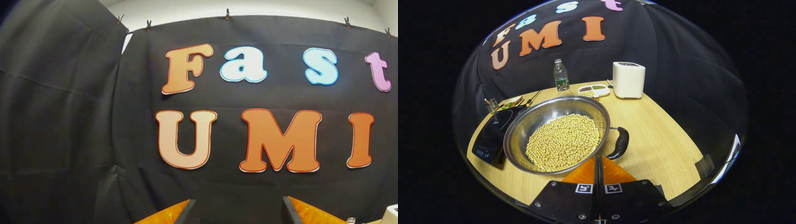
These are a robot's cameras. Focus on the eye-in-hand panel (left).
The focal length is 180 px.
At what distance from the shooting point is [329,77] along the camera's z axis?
0.68 m

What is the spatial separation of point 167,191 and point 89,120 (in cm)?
58.3

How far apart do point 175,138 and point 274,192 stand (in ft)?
1.80

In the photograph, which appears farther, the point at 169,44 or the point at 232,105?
the point at 169,44

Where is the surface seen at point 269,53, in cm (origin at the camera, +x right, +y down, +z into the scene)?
(34.8, -35.0, 81.6)

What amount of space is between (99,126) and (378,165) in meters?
1.45

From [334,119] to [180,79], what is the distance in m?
0.80

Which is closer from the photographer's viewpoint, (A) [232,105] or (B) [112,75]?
(A) [232,105]

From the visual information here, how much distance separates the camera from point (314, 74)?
712 millimetres

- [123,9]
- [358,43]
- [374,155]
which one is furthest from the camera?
[123,9]

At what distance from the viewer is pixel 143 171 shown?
35.19 inches

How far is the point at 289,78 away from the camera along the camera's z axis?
0.75 m

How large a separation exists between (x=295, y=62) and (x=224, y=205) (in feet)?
2.85

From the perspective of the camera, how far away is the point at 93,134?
81.0cm

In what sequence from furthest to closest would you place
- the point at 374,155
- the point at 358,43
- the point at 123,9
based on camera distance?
the point at 123,9 > the point at 358,43 > the point at 374,155

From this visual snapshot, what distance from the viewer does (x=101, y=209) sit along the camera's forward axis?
671mm

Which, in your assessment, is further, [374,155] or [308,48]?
[308,48]

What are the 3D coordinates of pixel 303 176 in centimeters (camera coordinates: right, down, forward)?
(45.3, 32.7, 64.1)

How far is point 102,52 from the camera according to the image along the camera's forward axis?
0.97 m

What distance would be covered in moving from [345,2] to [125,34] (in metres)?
2.05

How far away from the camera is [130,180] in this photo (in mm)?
853

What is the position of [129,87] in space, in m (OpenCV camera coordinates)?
(-0.425, -0.169, 1.010)

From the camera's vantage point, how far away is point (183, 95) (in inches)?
35.40
